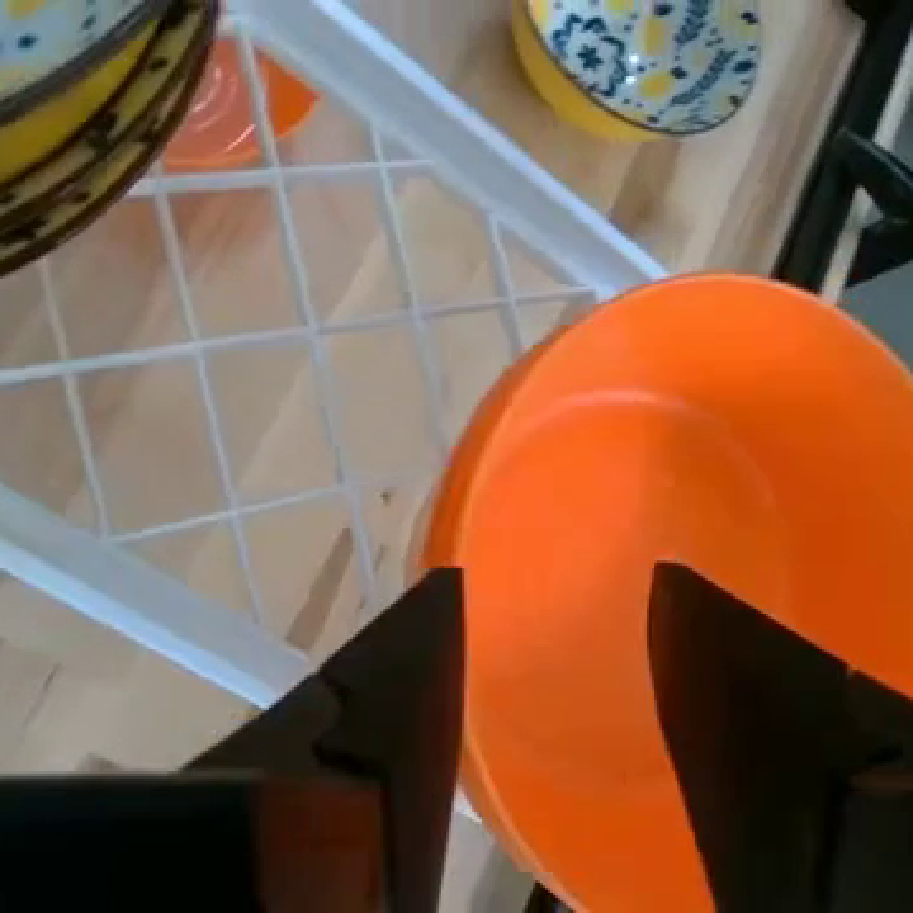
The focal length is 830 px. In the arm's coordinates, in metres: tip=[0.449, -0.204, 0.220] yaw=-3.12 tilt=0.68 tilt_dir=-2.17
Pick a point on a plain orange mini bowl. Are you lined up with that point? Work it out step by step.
Plain orange mini bowl: pixel (754, 505)
Going straight down, the gripper lands at: (264, 603)
Error right in the picture ≈ 0.076 m
Error up in the picture ≈ 0.021 m
Picture right, in the arm's axes = (cos(yaw), sin(yaw)) = (cos(-3.12), sin(-3.12)) = (-1.000, -0.022)
Picture up, in the arm's axes = (-sin(yaw), cos(yaw)) = (0.022, -1.000)
Move = error right × picture right + error up × picture up = 0.076 × (-1.000, -0.022) + 0.021 × (0.022, -1.000) = (-0.076, -0.023) m
Target = tip + move = (0.449, -0.204) + (-0.076, -0.023) = (0.373, -0.227) m
Distance to move = √((-0.076)² + (-0.023)²) = 0.079 m
Lined up (within 0.02 m)? 0.079 ≥ 0.02, so no
